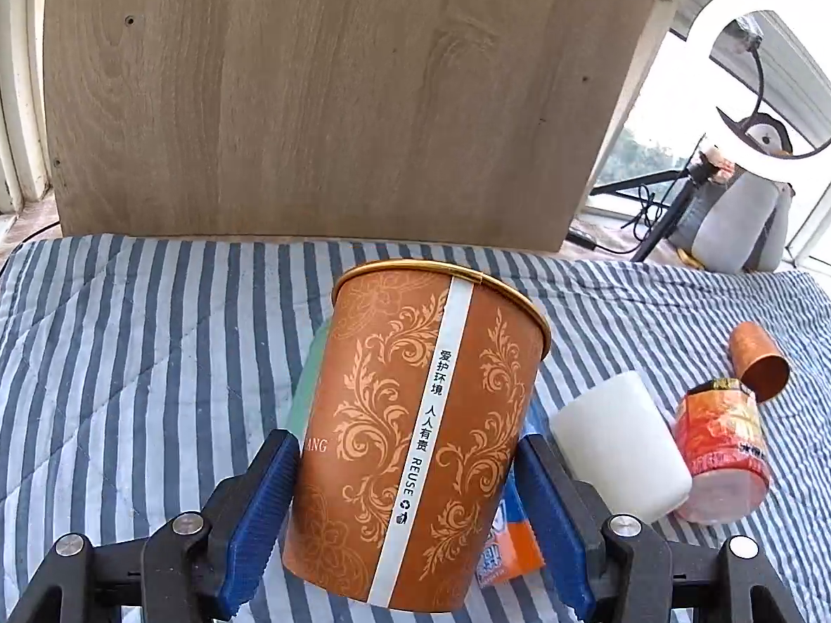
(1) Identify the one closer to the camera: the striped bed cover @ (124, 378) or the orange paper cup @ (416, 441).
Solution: The orange paper cup.
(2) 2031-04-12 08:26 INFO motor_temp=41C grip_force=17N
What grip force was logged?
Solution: 17 N
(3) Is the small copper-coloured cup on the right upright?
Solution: No, it is lying on its side.
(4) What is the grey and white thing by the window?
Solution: A penguin soft toy
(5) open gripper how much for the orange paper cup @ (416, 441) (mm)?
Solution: ~53 mm.
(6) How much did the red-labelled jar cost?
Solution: I can't tell its price from the photo.
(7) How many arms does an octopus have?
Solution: An octopus has eight arms.
